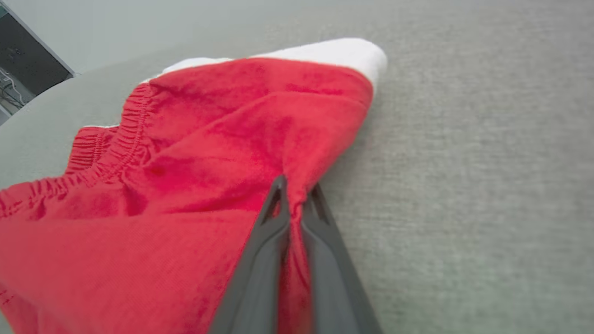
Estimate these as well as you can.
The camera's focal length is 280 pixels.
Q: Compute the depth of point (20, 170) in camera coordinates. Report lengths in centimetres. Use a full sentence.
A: Point (20, 170) appears at a camera distance of 25.6 centimetres.
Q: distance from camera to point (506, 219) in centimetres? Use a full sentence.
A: Point (506, 219) appears at a camera distance of 8.8 centimetres.
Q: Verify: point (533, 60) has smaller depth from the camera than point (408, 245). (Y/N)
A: N
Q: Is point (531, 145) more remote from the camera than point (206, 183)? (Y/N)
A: N
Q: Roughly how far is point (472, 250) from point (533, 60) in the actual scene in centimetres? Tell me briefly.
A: Straight-line distance, point (472, 250) to point (533, 60): 10.6 centimetres.
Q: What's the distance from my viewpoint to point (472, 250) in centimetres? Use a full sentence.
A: Measured from the camera, point (472, 250) is 8.5 centimetres away.
